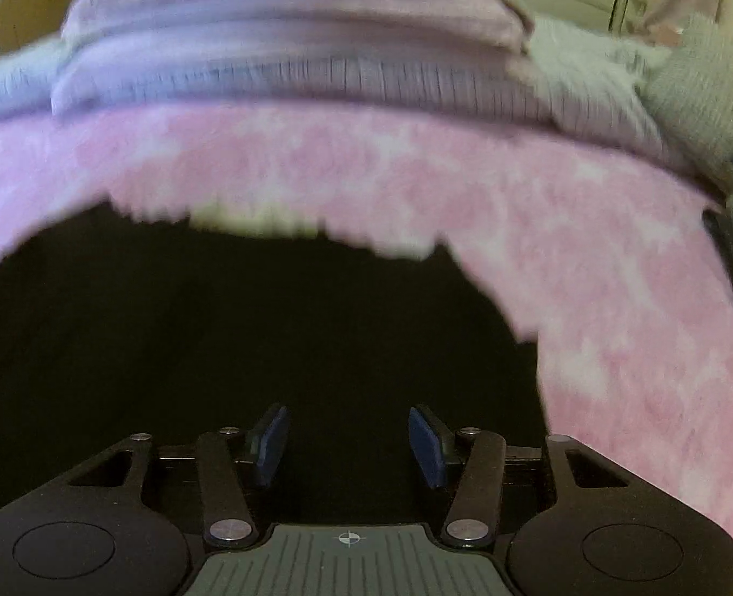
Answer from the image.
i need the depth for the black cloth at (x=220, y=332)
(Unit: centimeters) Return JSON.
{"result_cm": 21.8}
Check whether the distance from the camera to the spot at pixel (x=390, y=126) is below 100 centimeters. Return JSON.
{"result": true}
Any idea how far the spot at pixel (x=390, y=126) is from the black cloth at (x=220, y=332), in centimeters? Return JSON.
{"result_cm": 35.8}
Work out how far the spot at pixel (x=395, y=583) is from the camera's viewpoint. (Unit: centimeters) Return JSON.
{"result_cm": 4.5}
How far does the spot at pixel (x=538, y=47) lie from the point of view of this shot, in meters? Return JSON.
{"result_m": 0.461}
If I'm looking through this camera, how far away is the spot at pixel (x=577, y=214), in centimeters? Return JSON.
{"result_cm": 37.4}
